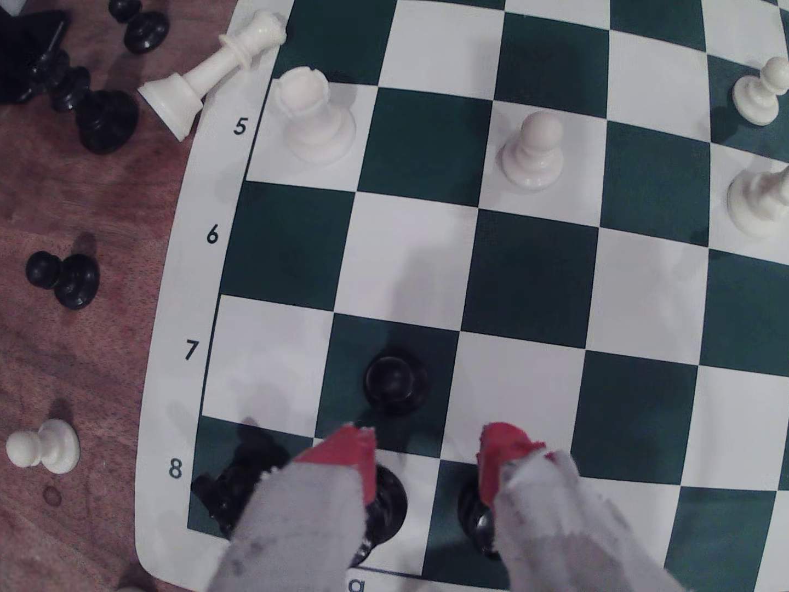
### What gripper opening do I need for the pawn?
1.8 cm

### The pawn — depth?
17.9 cm

